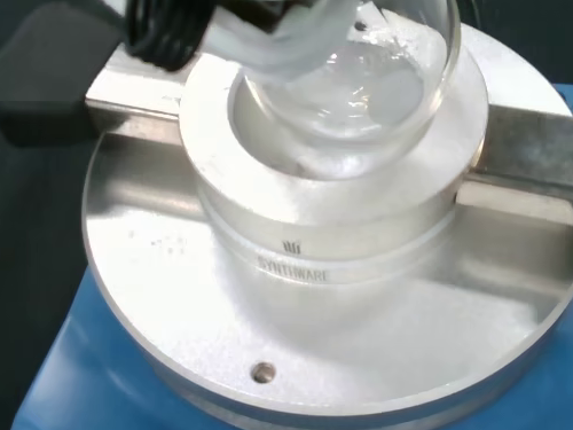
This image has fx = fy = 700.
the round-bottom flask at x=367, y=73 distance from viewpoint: 164 millimetres
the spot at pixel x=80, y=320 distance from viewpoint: 219 millimetres
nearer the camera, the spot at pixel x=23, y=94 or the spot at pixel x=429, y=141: The spot at pixel x=429, y=141
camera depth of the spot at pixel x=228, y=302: 179 millimetres
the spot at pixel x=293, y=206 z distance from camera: 165 millimetres
